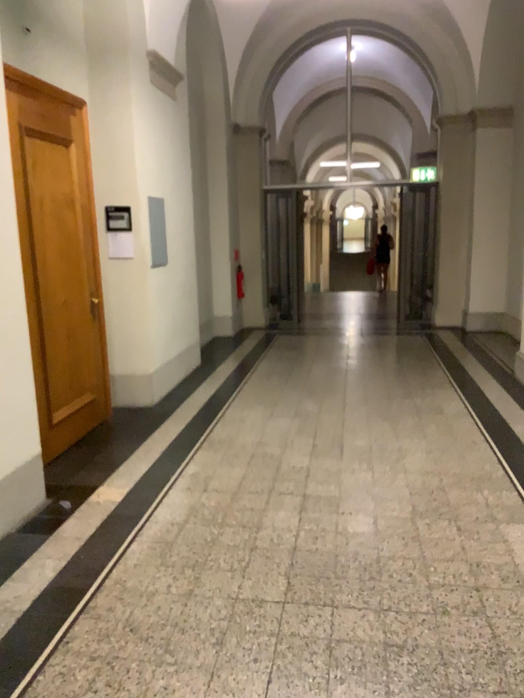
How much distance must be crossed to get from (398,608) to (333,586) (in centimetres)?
29

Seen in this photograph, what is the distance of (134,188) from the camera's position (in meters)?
4.91

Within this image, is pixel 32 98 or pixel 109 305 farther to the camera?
pixel 109 305

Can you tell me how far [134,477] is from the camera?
12.1 ft

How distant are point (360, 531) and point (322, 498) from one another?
403 millimetres

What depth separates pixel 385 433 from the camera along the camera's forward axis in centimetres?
434

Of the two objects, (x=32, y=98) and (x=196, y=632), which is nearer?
(x=196, y=632)

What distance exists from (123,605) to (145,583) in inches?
6.4

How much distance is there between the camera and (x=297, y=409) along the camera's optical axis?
498 centimetres

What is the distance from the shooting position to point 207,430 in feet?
14.8

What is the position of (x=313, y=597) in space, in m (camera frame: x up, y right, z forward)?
(-1.07, 0.22, 2.44)

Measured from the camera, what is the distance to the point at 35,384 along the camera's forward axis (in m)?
3.26

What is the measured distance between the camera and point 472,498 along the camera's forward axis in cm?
326

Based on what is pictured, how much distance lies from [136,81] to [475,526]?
13.8 ft

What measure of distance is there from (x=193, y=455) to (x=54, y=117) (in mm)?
2506

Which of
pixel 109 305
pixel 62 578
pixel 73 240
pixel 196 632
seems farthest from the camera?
pixel 109 305

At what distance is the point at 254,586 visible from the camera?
2523mm

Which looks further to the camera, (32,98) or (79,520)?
(32,98)

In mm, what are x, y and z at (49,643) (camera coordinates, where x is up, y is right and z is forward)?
(-1129, -790, 2188)

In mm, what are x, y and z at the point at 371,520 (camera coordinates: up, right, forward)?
(-935, 574, 3051)

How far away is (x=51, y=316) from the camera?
3.96 meters

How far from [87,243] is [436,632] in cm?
365

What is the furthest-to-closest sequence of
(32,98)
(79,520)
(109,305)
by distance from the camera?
(109,305) → (32,98) → (79,520)
